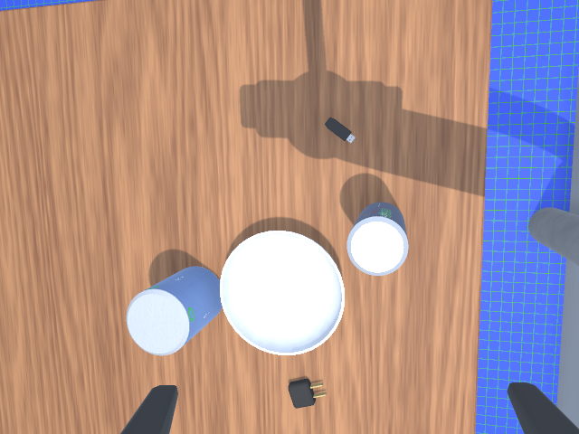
Along the viewing direction, how far away is the can at x=378, y=240? 39 centimetres
Find the distance between the plug at x=339, y=129 and the can at x=378, y=240. 17 centimetres
The plug at x=339, y=129 closer than pixel x=131, y=211? Return a boolean. True
Which sits further from the lens, the charger at x=303, y=392 or pixel x=564, y=344? Pixel x=564, y=344
Could you work out the distance between the charger at x=303, y=392 and the bowl at x=282, y=292? 13 centimetres
